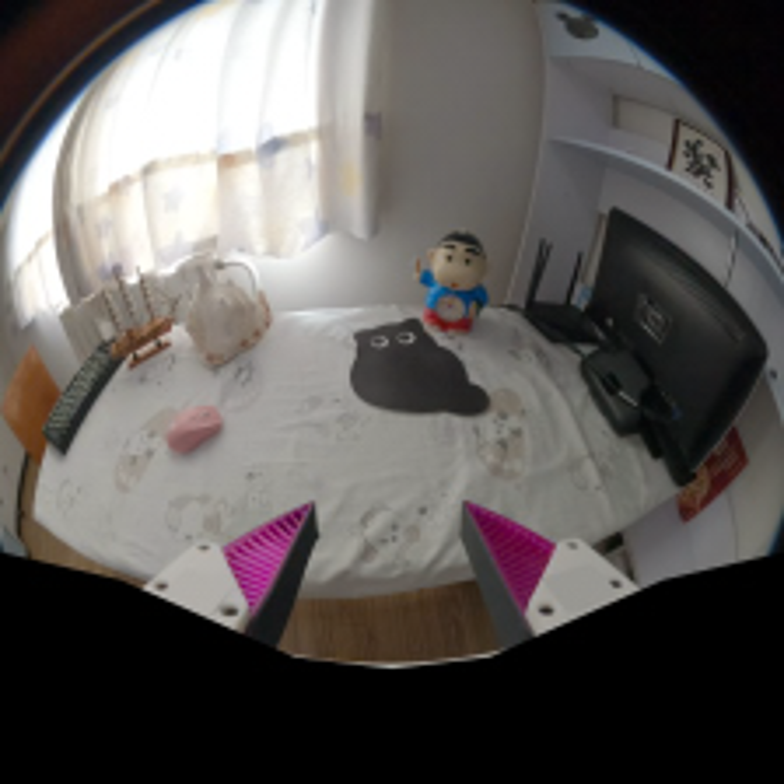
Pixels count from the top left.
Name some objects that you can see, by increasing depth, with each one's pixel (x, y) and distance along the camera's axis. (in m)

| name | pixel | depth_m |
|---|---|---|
| pink computer mouse | [190, 428] | 0.386 |
| black cat mouse pad | [400, 369] | 0.507 |
| cartoon boy figurine clock | [456, 295] | 0.516 |
| black wireless router | [561, 323] | 0.602 |

